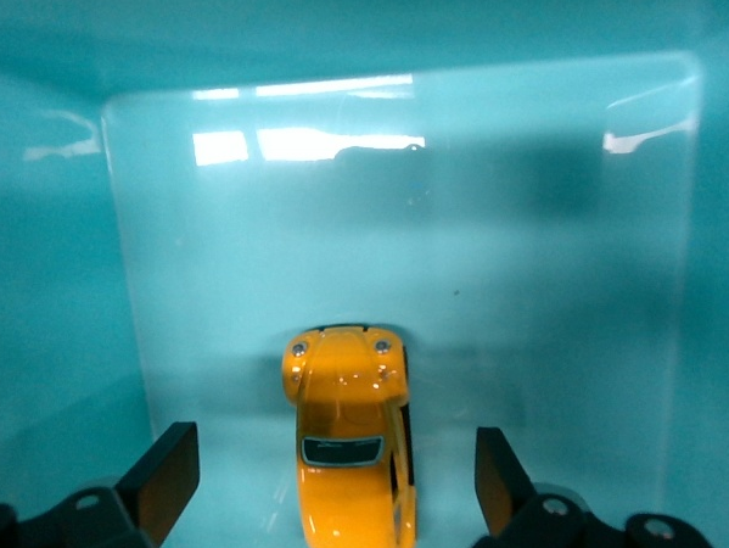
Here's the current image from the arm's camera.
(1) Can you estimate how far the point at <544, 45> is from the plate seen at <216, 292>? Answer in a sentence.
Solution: I don't see any plate in this image.
(2) Give me the range from the camera to the car. Tell me briefly.
Solution: 16.3 centimeters or so.
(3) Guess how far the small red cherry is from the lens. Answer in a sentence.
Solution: I can't answer that: there isn't a small red cherry in the photo.
